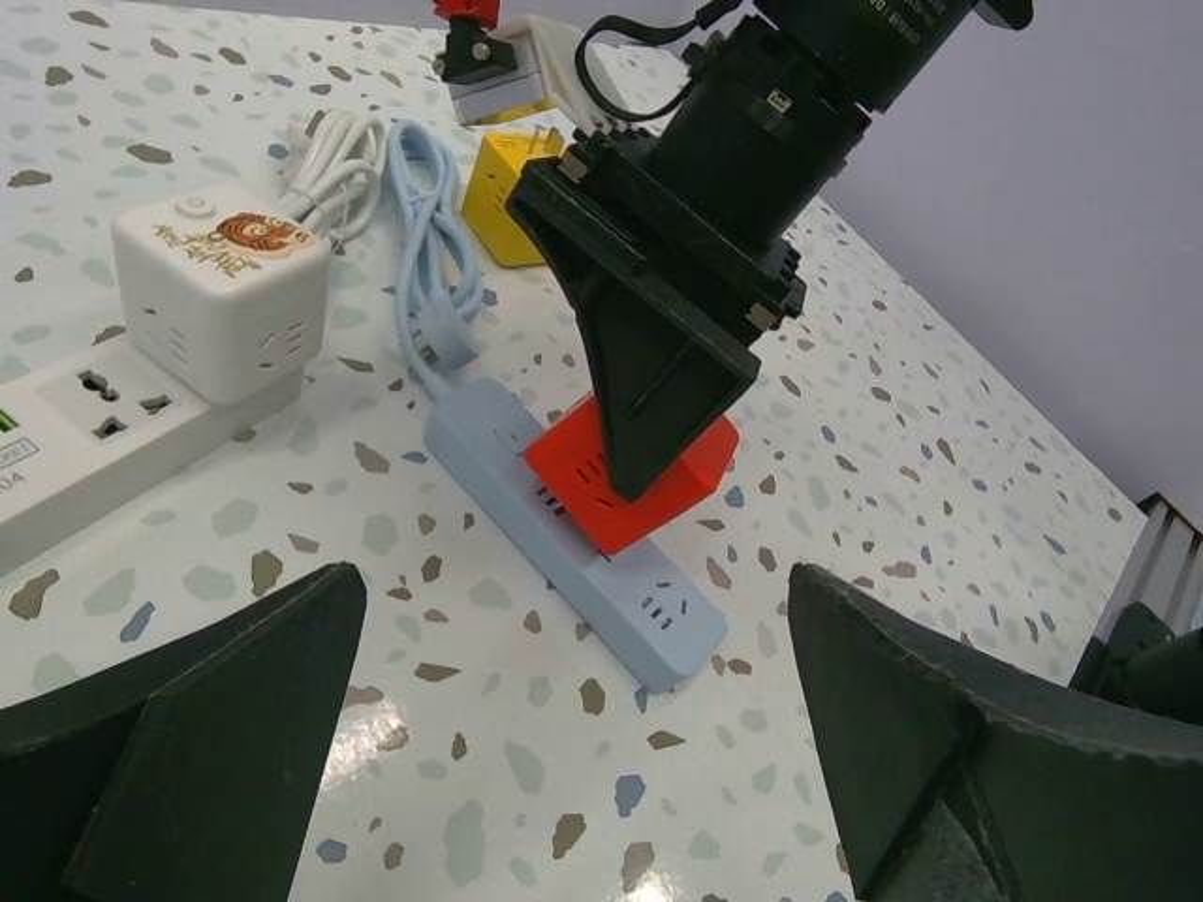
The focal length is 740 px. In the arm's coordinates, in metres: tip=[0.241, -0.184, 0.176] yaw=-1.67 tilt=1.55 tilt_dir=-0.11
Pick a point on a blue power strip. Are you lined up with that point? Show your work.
Blue power strip: at (645, 609)
Going straight down, the gripper lands at: (404, 801)
Error right in the image ≈ 0.088 m
Error up in the image ≈ 0.084 m
Image right, in the arm's axes = (cos(yaw), sin(yaw)) = (cos(-1.67), sin(-1.67)) = (-0.099, -0.995)
Image up, in the arm's axes = (-sin(yaw), cos(yaw)) = (0.995, -0.099)
Move = error right · image right + error up · image up = 0.088 · (-0.099, -0.995) + 0.084 · (0.995, -0.099) = (0.075, -0.096) m
Goal = tip + move = (0.241, -0.184) + (0.075, -0.096) = (0.316, -0.280) m
Length of the move = √(0.075² + (-0.096)²) = 0.122 m
Lined up (within 0.02 m)? 0.122 ≥ 0.02, so no
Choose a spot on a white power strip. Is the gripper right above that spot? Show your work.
White power strip: at (98, 427)
Going straight down, the gripper lands at: (404, 801)
Error right in the image ≈ -0.138 m
Error up in the image ≈ 0.105 m
Image right, in the arm's axes = (cos(yaw), sin(yaw)) = (cos(-1.67), sin(-1.67)) = (-0.099, -0.995)
Image up, in the arm's axes = (-sin(yaw), cos(yaw)) = (0.995, -0.099)
Move = error right · image right + error up · image up = -0.138 · (-0.099, -0.995) + 0.105 · (0.995, -0.099) = (0.118, 0.127) m
Goal = tip + move = (0.241, -0.184) + (0.118, 0.127) = (0.359, -0.057) m
Length of the move = √(0.118² + 0.127²) = 0.173 m
Lined up (within 0.02 m)? 0.173 ≥ 0.02, so no
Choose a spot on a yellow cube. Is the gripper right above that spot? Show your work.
Yellow cube: at (502, 155)
Going straight down, the gripper lands at: (404, 801)
Error right in the image ≈ -0.016 m (measured parallel to the ground, though from here the point appears right of the landing spot)
Error up in the image ≈ 0.350 m
Image right, in the arm's axes = (cos(yaw), sin(yaw)) = (cos(-1.67), sin(-1.67)) = (-0.099, -0.995)
Image up, in the arm's axes = (-sin(yaw), cos(yaw)) = (0.995, -0.099)
Move = error right · image right + error up · image up = -0.016 · (-0.099, -0.995) + 0.350 · (0.995, -0.099) = (0.350, -0.019) m
Goal = tip + move = (0.241, -0.184) + (0.350, -0.019) = (0.591, -0.203) m
Length of the move = √(0.350² + (-0.019)²) = 0.351 m
Lined up (within 0.02 m)? 0.351 ≥ 0.02, so no
